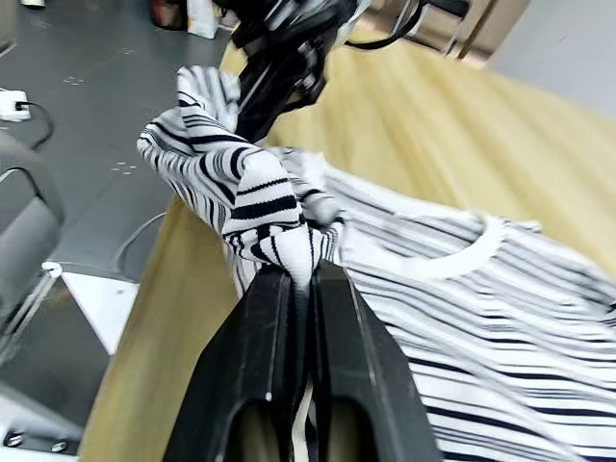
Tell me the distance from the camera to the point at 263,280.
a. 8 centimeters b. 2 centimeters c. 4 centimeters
a

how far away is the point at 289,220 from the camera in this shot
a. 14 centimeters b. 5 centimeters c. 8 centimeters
c

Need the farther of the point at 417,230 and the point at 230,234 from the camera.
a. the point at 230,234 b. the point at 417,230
b

